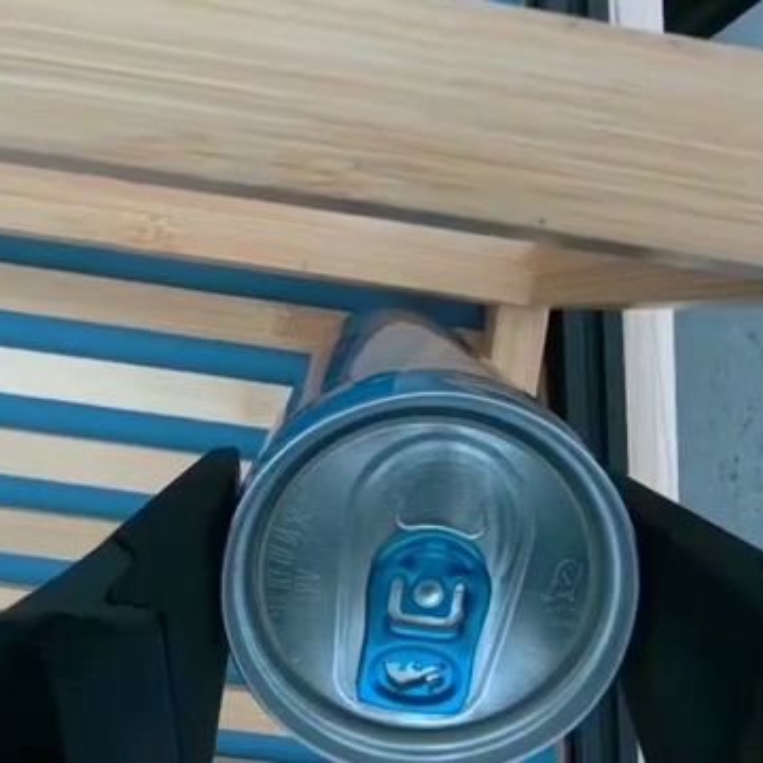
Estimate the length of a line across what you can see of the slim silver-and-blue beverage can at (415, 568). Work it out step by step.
Actual size ≈ 5.6 cm
Edges: (265, 447), (590, 709)
Size in pixels = √((590 - 265)² + (709 - 447)²) = 417 px
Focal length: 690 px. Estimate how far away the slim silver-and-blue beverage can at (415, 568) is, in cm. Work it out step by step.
Depth = focal length · actual size / size in pixels = 690 · 5.6 / 417 = 9.3 cm
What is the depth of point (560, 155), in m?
0.063
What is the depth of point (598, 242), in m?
0.066
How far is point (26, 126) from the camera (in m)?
0.061
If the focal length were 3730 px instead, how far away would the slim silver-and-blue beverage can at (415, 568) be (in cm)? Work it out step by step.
Depth = focal length · actual size / size in pixels = 3730 · 5.6 / 417 = 50.1 cm
